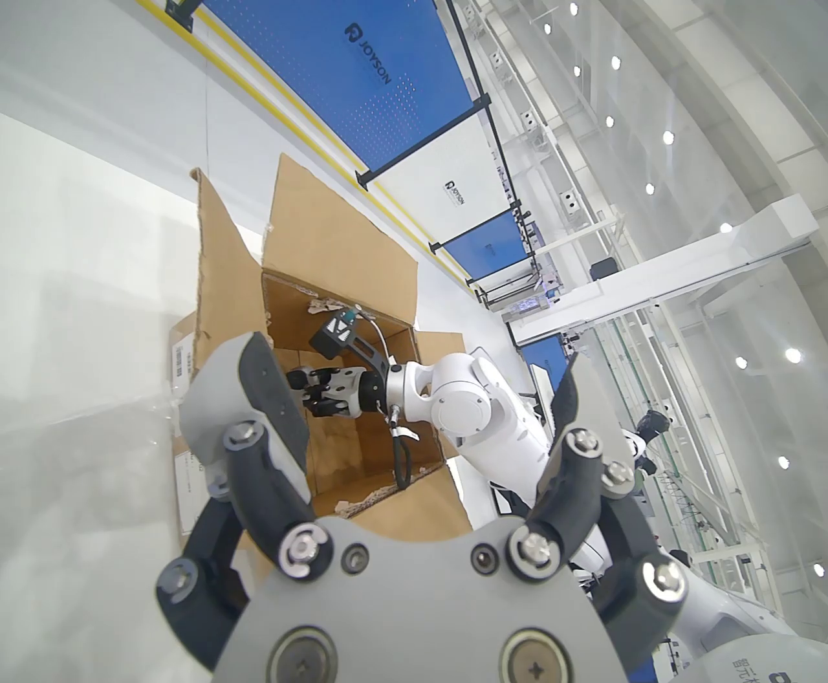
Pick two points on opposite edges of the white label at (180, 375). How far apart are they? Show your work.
Actual size ≈ 6.7 cm
Edge pixels: (180, 398), (182, 338)
Apparent size = √((182 - 180)² + (398 - 338)²) = 60 px
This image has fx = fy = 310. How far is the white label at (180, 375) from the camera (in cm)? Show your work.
Depth = focal length × actual size / apparent size = 310 × 6.7 / 60 = 34.6 cm
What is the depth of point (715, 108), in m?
4.700
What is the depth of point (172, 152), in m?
1.080
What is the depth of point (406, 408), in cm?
38.8
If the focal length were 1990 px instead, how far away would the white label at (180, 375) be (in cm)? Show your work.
Depth = focal length × actual size / apparent size = 1990 × 6.7 / 60 = 222.2 cm
